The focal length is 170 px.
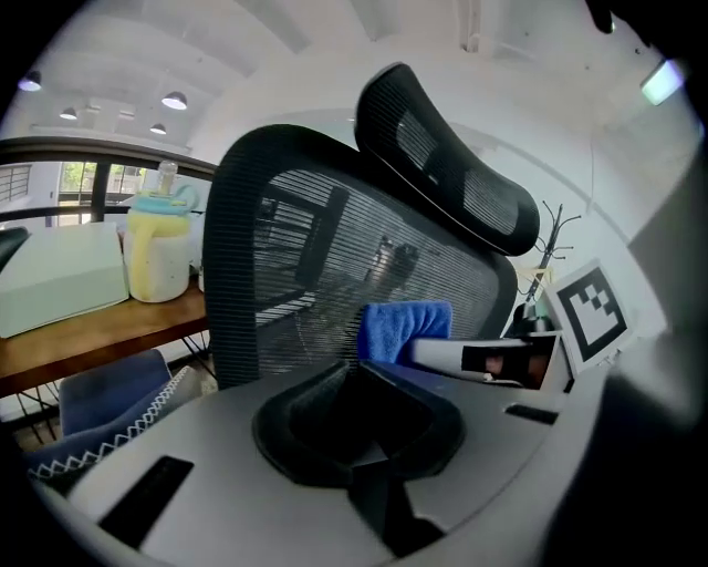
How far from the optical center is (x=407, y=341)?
15.0 cm

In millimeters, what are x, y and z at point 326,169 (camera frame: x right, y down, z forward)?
(-24, -105, 140)

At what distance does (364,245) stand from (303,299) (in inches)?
3.25

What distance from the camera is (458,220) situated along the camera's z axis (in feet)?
0.66

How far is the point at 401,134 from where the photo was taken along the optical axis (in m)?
0.13

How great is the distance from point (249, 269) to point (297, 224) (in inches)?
2.23

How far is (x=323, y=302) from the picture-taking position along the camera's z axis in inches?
6.50

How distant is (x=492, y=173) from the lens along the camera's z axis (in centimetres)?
21.1

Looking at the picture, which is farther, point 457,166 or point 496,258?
point 496,258

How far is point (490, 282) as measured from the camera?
11.00 inches

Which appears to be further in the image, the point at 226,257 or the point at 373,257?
the point at 373,257

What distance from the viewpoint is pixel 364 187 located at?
157 millimetres

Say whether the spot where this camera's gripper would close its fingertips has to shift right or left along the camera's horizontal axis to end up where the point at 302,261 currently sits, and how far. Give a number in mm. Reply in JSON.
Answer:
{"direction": "left", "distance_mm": 53}

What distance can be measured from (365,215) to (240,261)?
12.5 centimetres

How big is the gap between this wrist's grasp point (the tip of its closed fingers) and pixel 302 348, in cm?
8.1

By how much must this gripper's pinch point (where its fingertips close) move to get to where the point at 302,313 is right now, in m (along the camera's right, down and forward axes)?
(-0.057, -0.021, 0.049)

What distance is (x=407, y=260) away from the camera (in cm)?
19.6

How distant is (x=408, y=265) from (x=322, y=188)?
13.0cm

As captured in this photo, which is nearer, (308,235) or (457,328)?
(308,235)

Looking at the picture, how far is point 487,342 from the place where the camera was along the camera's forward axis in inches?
3.90

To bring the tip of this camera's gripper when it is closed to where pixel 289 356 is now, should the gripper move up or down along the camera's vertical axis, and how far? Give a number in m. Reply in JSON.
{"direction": "down", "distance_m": 0.024}

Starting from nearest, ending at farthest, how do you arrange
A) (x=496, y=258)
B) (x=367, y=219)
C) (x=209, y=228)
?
(x=209, y=228) < (x=367, y=219) < (x=496, y=258)

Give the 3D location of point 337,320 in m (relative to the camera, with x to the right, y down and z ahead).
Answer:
(-0.015, 0.042, 0.175)

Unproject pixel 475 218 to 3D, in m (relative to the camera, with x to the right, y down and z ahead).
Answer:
(0.186, -0.094, 0.211)

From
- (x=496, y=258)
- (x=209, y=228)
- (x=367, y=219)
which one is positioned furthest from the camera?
(x=496, y=258)

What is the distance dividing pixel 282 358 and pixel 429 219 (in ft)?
0.77

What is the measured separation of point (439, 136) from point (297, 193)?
7.58 inches
